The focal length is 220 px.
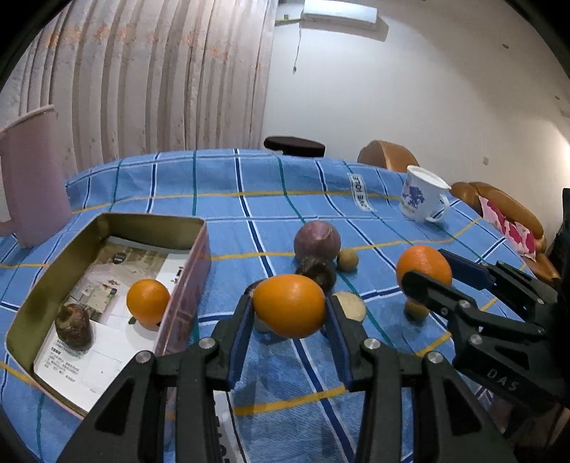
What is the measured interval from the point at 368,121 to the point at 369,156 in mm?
931

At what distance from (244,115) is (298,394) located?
2.273 m

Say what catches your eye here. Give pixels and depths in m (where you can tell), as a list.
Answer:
- purple round fruit (317, 240): 0.211 m
- open pink tin (185, 285): 0.143 m
- brown fruit (74, 326)
- dark fruit (317, 272): 0.195 m

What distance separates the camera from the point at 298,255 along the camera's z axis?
22.9cm

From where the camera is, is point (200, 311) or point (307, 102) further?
point (307, 102)

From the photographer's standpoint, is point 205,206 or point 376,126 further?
point 376,126

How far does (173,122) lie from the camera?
3.470 ft

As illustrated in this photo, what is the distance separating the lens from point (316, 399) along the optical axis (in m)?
0.121

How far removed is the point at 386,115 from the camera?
6.641 ft

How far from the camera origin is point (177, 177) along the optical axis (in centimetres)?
33.2

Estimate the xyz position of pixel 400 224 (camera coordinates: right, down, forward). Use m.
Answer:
(0.208, -0.038, 0.364)

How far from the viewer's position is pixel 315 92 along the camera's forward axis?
6.706 ft

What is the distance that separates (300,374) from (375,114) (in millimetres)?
2694

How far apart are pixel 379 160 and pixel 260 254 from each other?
55.90 inches

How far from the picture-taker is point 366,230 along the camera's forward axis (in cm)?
32.1

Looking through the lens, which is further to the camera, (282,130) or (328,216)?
(282,130)

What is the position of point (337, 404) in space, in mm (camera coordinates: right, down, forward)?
(34, 108, 118)

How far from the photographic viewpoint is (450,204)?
41.2 centimetres
